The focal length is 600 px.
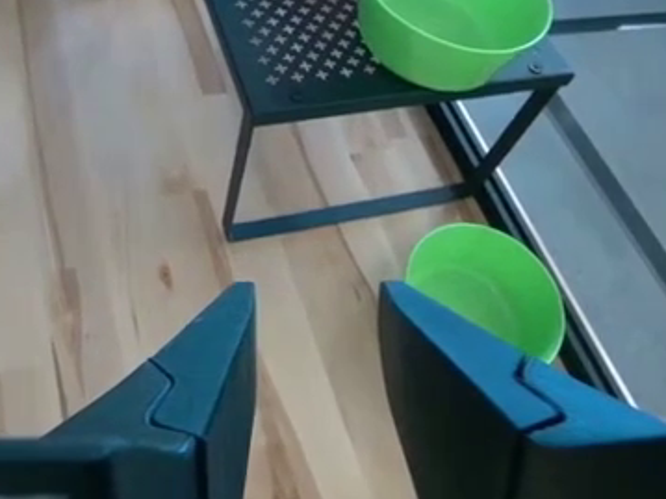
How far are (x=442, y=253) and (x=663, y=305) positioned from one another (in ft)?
4.653

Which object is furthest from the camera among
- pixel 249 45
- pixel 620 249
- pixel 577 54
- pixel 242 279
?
pixel 577 54

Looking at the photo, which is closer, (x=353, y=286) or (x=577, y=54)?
(x=353, y=286)

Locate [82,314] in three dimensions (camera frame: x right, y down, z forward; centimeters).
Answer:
(-17.2, 4.4, 40.1)

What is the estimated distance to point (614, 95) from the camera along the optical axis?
2062 millimetres

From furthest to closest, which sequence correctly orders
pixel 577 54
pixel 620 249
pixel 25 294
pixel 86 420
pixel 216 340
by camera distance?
1. pixel 577 54
2. pixel 620 249
3. pixel 25 294
4. pixel 216 340
5. pixel 86 420

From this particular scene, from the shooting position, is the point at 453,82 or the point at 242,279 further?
the point at 242,279

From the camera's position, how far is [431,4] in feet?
1.338

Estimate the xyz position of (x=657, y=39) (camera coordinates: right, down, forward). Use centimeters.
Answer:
(119.5, -77.9, 229.7)

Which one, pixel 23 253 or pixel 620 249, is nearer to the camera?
pixel 23 253

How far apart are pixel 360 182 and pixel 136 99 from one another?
0.206m

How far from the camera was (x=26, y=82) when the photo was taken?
47.7 centimetres

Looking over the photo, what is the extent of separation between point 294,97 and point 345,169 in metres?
0.184

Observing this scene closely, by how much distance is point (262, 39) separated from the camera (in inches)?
14.08

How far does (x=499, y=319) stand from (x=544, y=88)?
177 millimetres

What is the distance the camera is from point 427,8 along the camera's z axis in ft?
1.330

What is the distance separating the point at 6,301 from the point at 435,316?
1.247ft

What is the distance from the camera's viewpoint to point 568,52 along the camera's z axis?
2111 millimetres

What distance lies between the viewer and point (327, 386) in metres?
0.427

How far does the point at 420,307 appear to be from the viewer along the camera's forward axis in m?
0.098

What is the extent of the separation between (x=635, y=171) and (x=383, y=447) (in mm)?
1757

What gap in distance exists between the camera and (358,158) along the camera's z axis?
1.744 ft

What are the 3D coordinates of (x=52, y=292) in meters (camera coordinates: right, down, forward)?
(-0.194, 0.030, 0.403)
